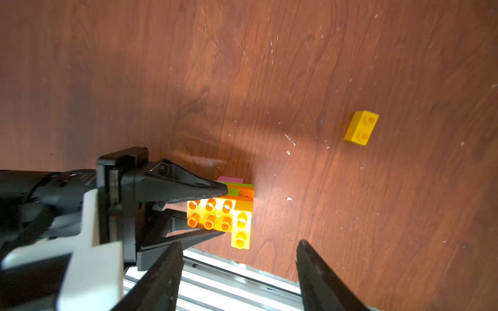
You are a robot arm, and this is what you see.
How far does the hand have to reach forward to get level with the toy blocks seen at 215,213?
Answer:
~6.1 cm
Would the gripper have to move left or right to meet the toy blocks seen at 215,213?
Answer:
left
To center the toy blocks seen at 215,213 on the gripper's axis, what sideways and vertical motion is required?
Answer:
left 2.4 cm / down 3.4 cm
